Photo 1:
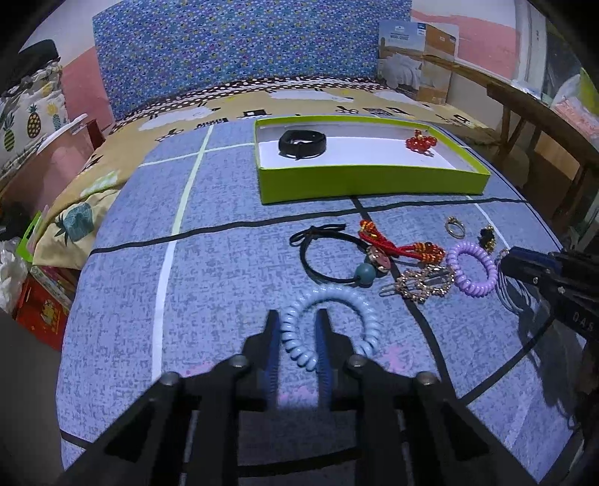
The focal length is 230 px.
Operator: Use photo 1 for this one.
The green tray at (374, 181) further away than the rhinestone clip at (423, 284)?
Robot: Yes.
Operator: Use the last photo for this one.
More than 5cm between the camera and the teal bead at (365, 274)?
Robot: Yes.
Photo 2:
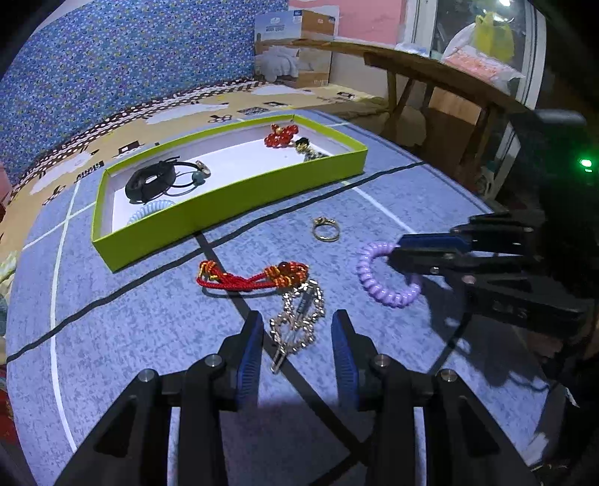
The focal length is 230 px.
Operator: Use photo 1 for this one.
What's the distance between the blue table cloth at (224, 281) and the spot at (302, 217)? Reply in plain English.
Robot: I'd say 7.9cm.
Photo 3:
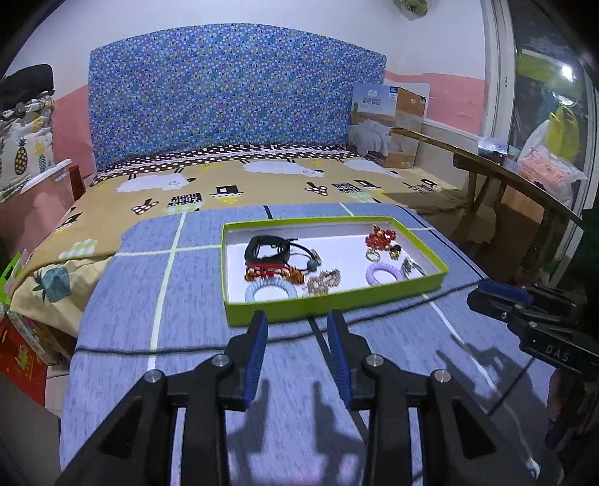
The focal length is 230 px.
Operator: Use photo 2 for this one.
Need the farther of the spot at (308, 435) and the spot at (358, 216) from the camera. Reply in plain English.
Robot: It's the spot at (358, 216).
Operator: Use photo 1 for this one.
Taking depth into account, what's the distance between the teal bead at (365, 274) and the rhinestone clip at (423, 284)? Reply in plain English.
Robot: roughly 4.4cm
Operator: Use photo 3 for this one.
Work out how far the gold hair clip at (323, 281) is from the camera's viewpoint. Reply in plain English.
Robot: The gold hair clip at (323, 281) sits about 26.9cm away.
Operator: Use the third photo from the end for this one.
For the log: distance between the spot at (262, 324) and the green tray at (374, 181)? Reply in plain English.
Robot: Best guess: 15.1cm.
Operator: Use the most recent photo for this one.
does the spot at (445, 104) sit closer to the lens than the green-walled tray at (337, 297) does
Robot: No.
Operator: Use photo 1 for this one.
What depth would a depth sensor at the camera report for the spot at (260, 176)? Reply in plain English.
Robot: Close to 17.1cm.
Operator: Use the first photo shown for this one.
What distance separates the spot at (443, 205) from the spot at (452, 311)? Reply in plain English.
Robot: Around 12.2cm, point to point.
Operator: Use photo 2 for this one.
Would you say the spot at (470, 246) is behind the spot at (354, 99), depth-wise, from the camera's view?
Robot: No.
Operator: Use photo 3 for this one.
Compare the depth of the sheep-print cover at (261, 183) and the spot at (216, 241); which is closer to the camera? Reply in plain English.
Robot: I'd say the spot at (216, 241).
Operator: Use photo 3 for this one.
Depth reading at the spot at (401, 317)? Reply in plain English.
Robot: It's about 23.1cm away.
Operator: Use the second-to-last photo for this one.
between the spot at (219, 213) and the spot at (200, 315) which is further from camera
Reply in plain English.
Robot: The spot at (219, 213) lies farther out.
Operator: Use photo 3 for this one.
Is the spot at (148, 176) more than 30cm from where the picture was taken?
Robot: Yes.
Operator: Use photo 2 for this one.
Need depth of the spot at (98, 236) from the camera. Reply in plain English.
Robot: About 12.9cm from the camera.
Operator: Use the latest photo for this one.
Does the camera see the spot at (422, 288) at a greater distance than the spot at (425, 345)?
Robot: Yes.
